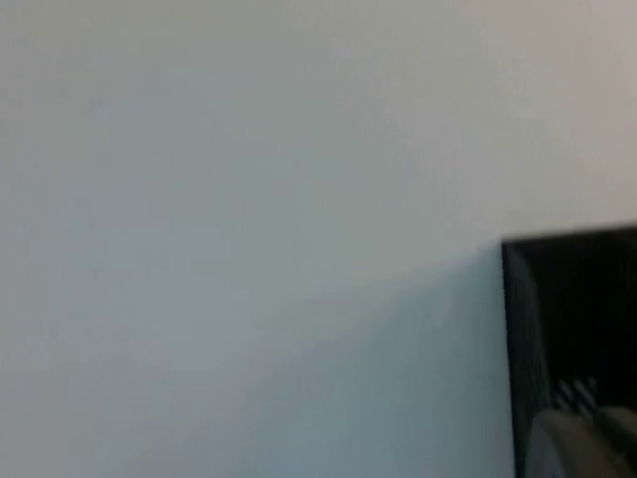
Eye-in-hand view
**Question:** Looking at this photo, is pixel (x=175, y=159) farther from the camera than pixel (x=630, y=443)?
**Answer:** Yes

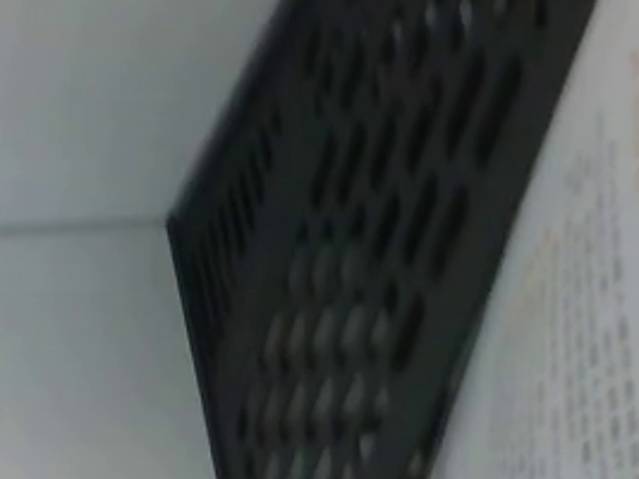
**Question:** Looking at this photo, is pixel (x=250, y=77) farther from the camera than pixel (x=403, y=470)?
**Answer:** Yes

